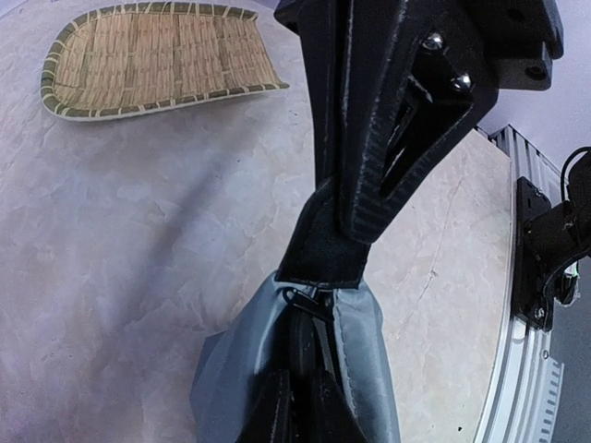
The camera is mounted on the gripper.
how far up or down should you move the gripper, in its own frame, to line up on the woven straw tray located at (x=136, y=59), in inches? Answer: Move 4.4 in up.
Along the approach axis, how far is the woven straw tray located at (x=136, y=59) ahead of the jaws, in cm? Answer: Looks like 24.0 cm.
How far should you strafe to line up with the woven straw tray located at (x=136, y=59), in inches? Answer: 6.0 in left, approximately.
